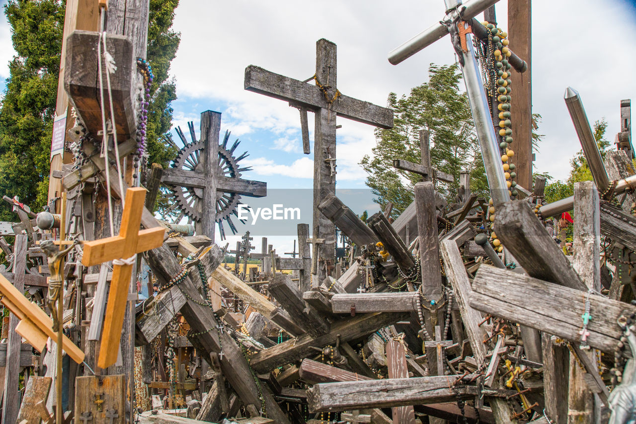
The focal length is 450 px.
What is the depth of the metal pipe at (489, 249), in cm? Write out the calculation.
Edges: (477, 234), (505, 268)
Actual size ≈ 33.8 cm
Size in the image = √((505 − 477)² + (268 − 234)²) = 44 px
Depth = focal length × actual size / size in the image = 450 × 33.8 / 44 = 345.7 cm
